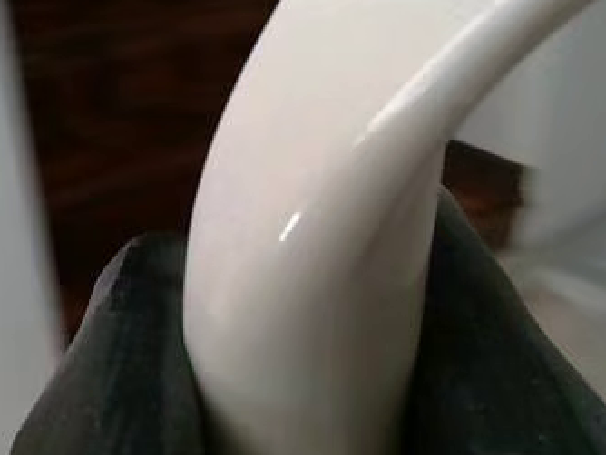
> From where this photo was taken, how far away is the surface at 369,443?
0.067 m
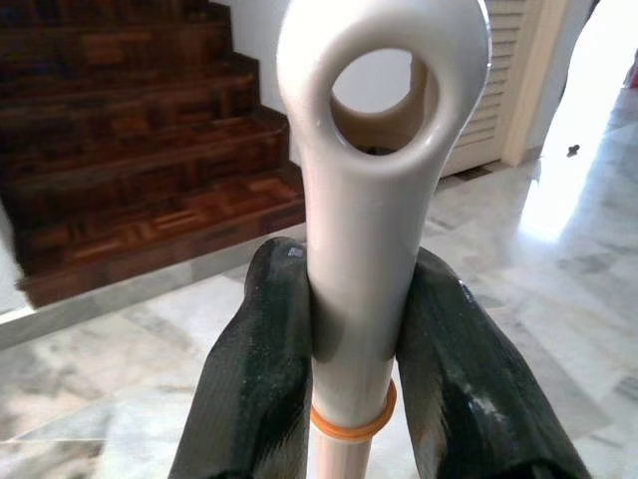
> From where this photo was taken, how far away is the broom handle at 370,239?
0.066 m
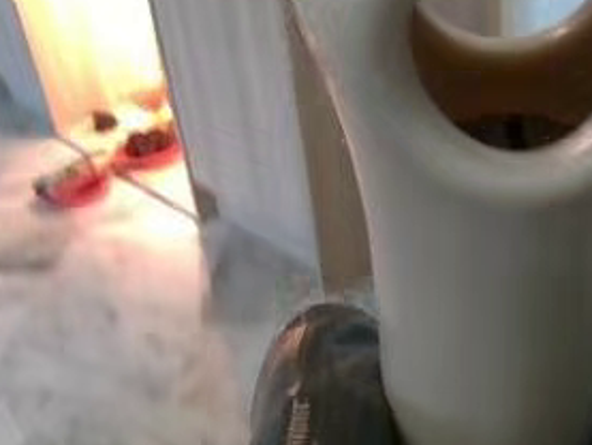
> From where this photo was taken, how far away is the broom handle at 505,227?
0.060 m
